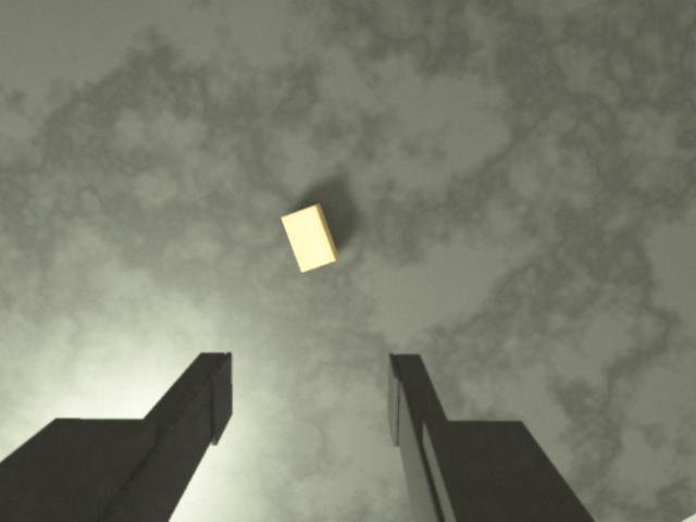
[request] From the camera, how far is the spot at pixel (628, 187), in millimetres? Answer in a sentence.
[reply] It's 355 millimetres away.
[request] How much distance separates the camera from the spot at pixel (505, 106), in millimetres? Answer in a sentence.
[reply] The depth is 351 millimetres.
[request] Quick check: how far is the spot at pixel (116, 349) from the block at pixel (310, 237), in millimetres? Answer in a sentence.
[reply] It comes to 159 millimetres.
[request] Depth estimate for the spot at pixel (665, 9), please. (in millimetres) Tell me briefly.
[reply] Around 340 millimetres.
[request] camera to the block at pixel (310, 237) distance pls
(in millimetres) Tell me briefly.
[reply] Roughly 338 millimetres.
[request] How far does the spot at pixel (102, 131) lie from the point of view of this shot, in millimetres? Tell me briefly.
[reply] Close to 360 millimetres.
[request] I'd like the distance from the camera to the spot at pixel (658, 512). (in millimetres) Tell me briefly.
[reply] Approximately 384 millimetres.
[request] what is distance of the spot at pixel (116, 349) to the camera
(in millimetres) Answer in a sentence.
[reply] I'd estimate 379 millimetres.
